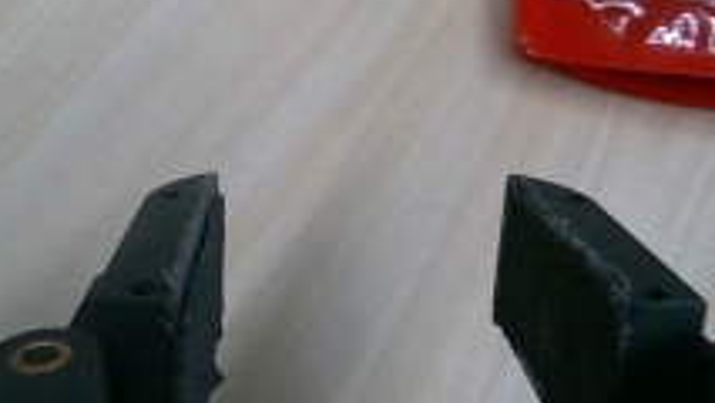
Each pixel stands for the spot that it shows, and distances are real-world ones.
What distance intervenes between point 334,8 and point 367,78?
0.020 meters

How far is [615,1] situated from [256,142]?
0.308 feet

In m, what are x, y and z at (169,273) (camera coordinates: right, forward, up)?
(-0.019, 0.072, -0.007)

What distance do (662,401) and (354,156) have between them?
0.097m

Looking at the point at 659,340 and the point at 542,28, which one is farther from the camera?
the point at 542,28

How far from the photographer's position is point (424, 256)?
15.7 cm

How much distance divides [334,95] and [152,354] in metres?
0.106

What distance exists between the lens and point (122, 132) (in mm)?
149

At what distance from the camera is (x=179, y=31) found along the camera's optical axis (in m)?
0.161

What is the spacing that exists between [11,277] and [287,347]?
0.177 ft

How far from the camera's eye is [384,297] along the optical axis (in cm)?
15.1

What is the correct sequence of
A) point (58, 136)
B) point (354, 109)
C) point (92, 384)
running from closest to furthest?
point (92, 384), point (58, 136), point (354, 109)

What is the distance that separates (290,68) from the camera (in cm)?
16.5

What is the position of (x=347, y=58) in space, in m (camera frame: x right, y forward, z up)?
(-0.003, 0.170, 0.033)

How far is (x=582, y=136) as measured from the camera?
179 mm

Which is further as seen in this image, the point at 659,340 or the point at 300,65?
the point at 300,65

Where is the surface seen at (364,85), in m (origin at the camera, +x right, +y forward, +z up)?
(0.001, 0.169, 0.027)

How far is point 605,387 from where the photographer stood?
0.242 feet

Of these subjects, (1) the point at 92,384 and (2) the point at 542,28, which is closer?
(1) the point at 92,384

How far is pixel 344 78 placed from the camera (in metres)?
0.168

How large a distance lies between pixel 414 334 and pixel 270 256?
0.109ft

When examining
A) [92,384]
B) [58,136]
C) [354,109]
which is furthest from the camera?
[354,109]

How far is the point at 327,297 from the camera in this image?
14.8 centimetres
